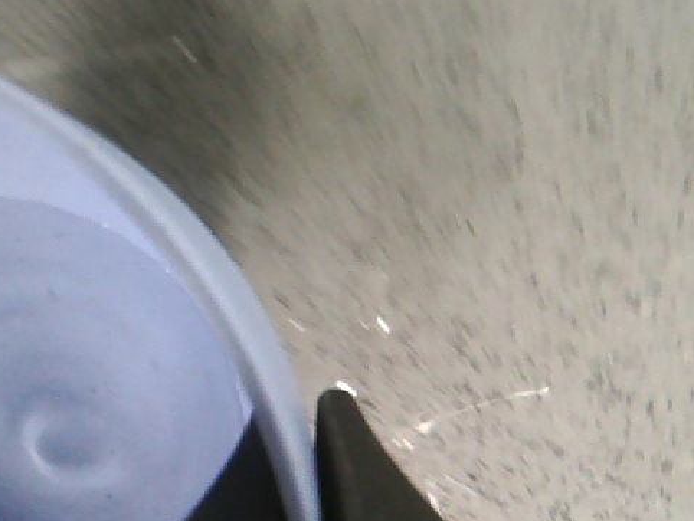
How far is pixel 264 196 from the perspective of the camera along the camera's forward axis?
0.681 ft

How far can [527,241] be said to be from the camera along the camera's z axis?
20.5cm

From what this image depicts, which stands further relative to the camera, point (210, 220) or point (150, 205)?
point (210, 220)

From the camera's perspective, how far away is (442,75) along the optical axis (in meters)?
0.205

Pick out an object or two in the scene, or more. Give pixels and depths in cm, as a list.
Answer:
- lighter blue bowl [15,287]: 14.6 cm

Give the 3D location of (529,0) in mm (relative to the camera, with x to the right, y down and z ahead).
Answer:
(51, -73, 203)

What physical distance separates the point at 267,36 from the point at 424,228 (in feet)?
0.238

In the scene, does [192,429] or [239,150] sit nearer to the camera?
[192,429]

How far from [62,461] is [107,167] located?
0.067 metres

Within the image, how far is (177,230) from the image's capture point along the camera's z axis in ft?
0.595

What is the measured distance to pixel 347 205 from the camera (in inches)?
8.13

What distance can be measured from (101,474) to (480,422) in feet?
0.348

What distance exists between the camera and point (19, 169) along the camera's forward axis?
133mm

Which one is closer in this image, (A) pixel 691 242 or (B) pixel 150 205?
(B) pixel 150 205

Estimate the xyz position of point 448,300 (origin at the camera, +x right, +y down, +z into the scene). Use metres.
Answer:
(0.029, 0.011, 0.206)

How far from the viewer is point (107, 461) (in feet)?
0.501

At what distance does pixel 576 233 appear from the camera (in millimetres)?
204

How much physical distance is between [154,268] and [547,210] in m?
0.115
